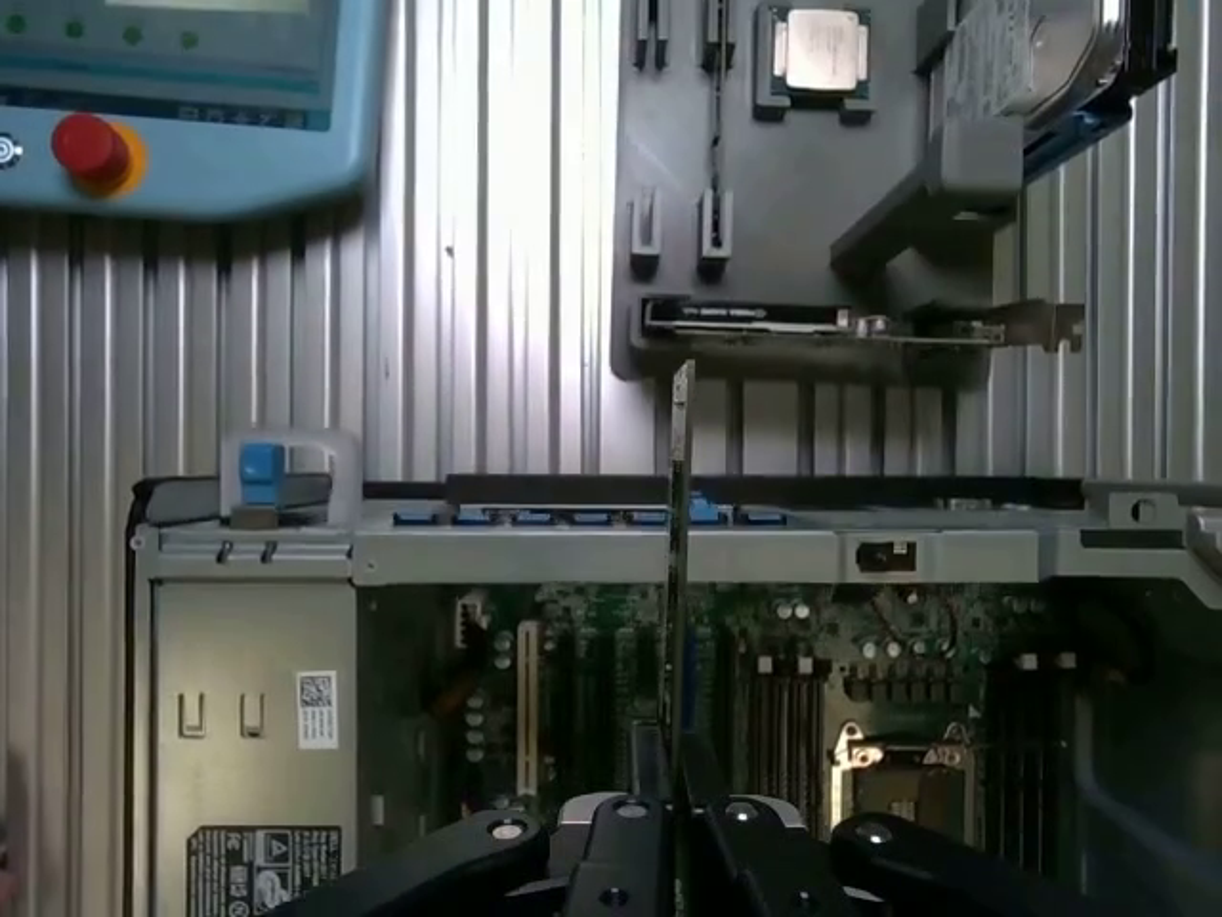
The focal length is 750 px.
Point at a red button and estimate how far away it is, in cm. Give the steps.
Position in the image: (90, 151)
Edge pixels: (69, 172), (112, 128)
Span in pixels = sqrt((112 - 69)**2 + (172 - 128)**2) = 62 px
Physical span ~ 2.8 cm
Distance = focal length * physical span / span in pixels = 750 * 2.8 / 62 = 33.9 cm
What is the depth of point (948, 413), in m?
0.417
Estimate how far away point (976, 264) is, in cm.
41.1
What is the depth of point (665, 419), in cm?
41.4
